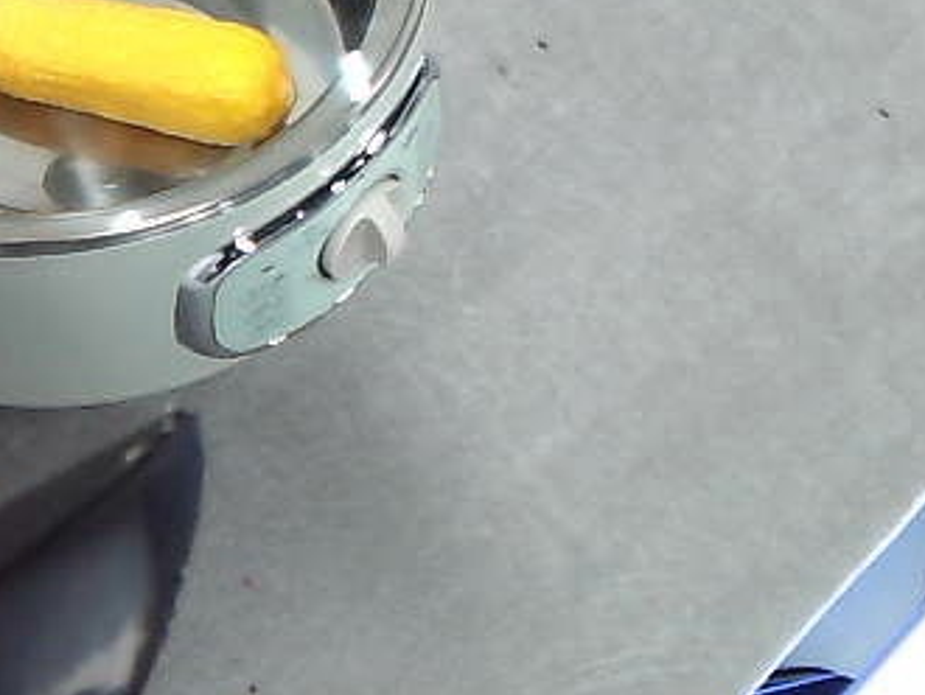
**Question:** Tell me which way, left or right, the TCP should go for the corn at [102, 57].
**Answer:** left

